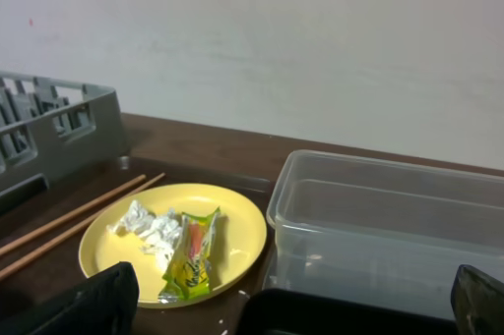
Assume the gripper stays where it is. Does the brown tray seen at x=185, y=329 need to move right to align with it? Format: JSON
=> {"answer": true}
Which side of the brown tray seen at x=185, y=329 is the yellow plate seen at x=106, y=249 on in the image, left or right? Format: JSON
=> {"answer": "left"}
With respect to the yellow plate seen at x=106, y=249, does the brown tray seen at x=185, y=329 appear down or up in the frame? Format: JSON
=> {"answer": "down"}
Picture the gripper moving 20 cm forward the way it points: would its fingertips end up past the brown tray seen at x=185, y=329? Format: JSON
=> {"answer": true}
